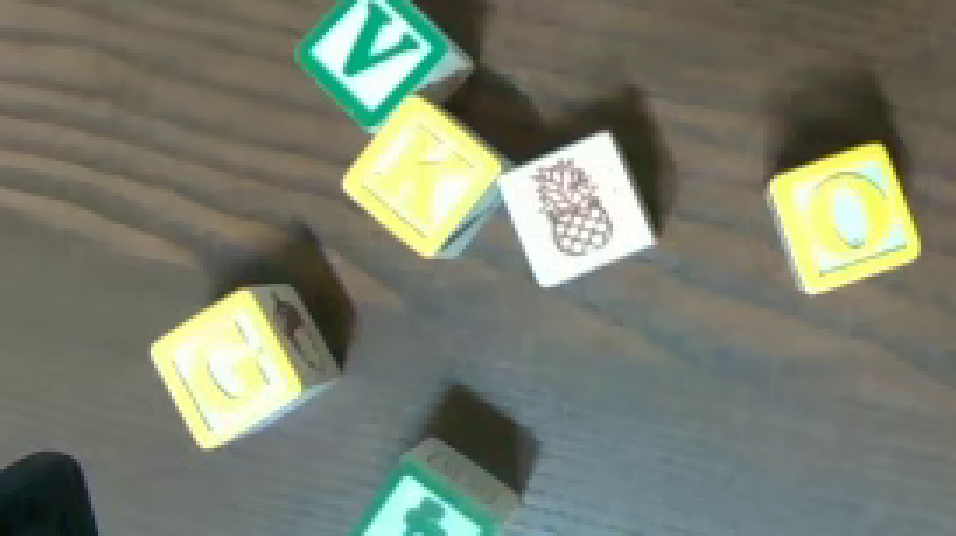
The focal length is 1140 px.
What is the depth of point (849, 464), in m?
0.30
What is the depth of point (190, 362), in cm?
28.2
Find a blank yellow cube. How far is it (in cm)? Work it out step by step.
Pixel: (246, 362)
Opposite edges: (173, 401), (314, 323)
Span in pixels = sqrt((314 - 173)^2 + (401 - 323)^2) = 161 px
Real span: about 3.9 cm
Distance = focal length * real span / span in pixels = 1140 * 3.9 / 161 = 27.6 cm
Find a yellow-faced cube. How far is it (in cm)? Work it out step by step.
Pixel: (838, 201)
Opposite edges: (782, 239), (905, 198)
Span in pixels = sqrt((905 - 782)^2 + (239 - 198)^2) = 130 px
Real span: about 3.1 cm
Distance = focal length * real span / span in pixels = 1140 * 3.1 / 130 = 27.2 cm
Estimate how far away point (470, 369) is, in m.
0.31
